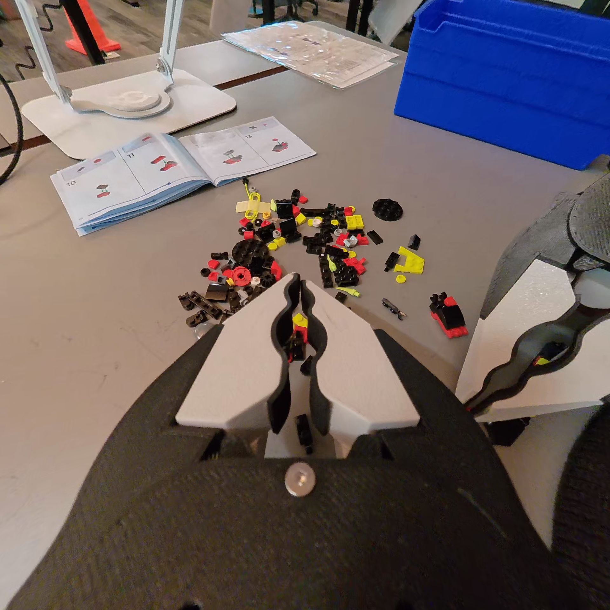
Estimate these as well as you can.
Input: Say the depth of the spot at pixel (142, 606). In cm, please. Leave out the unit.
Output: 3.6
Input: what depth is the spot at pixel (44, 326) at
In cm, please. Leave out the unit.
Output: 18.2
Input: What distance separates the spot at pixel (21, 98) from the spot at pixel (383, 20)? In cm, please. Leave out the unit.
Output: 330.0
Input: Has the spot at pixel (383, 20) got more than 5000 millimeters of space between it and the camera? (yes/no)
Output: No
